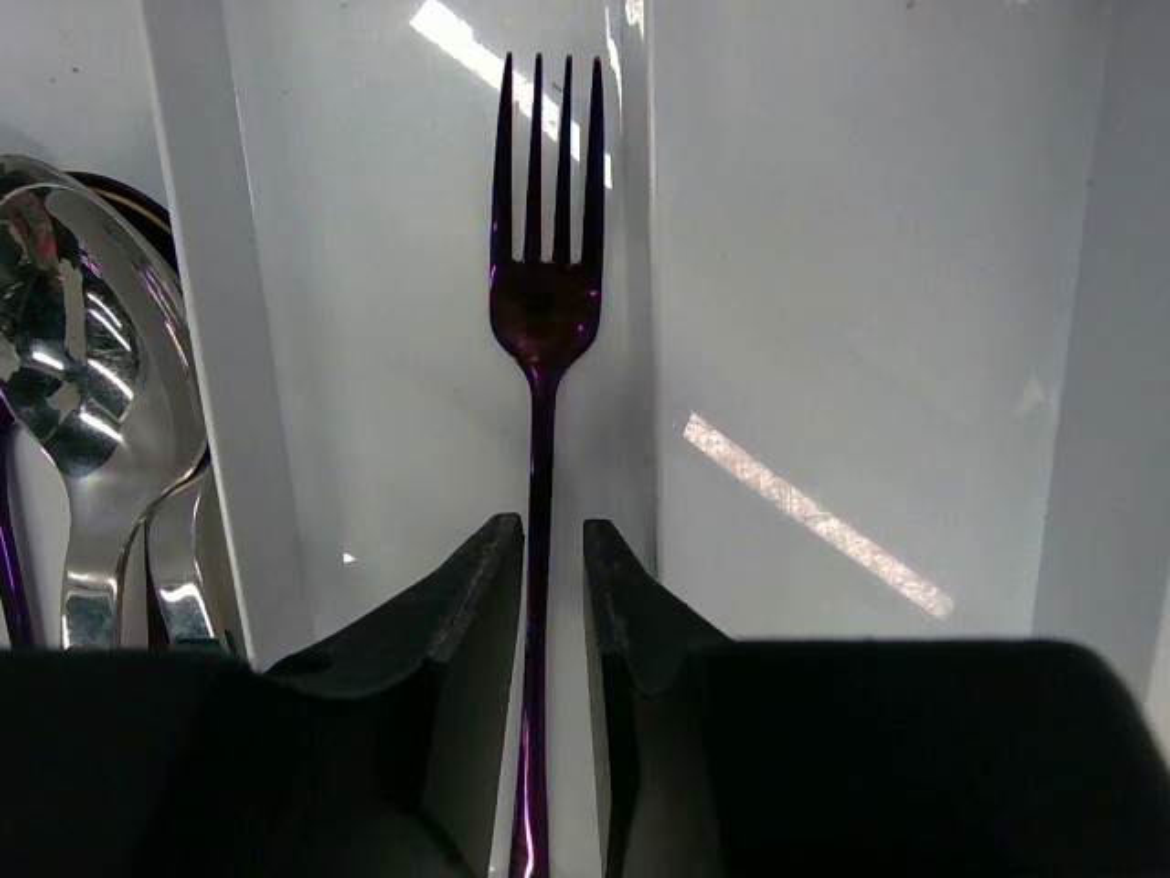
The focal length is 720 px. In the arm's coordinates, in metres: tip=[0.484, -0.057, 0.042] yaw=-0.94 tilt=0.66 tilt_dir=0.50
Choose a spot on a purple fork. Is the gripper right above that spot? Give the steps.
Purple fork: at (543, 311)
Spot straight below the gripper: (548, 511)
Offset right in the picture ≈ -0.001 m
Offset up in the picture ≈ 0.044 m
Picture right, in the arm's axes = (cos(yaw), sin(yaw)) = (cos(-0.94), sin(-0.94)) = (0.590, -0.808)
Picture up, in the arm's axes = (-sin(yaw), cos(yaw)) = (0.808, 0.590)
Move = offset right * picture right + offset up * picture up = -0.001 * (0.590, -0.808) + 0.044 * (0.808, 0.590) = (0.035, 0.027) m
New position = tip + move = (0.484, -0.057) + (0.035, 0.027) = (0.519, -0.030) m
Length of the move = sqrt(0.035^2 + 0.027^2) = 0.044 m
Lined up (within 0.02 m)? 0.044 >= 0.02, so no
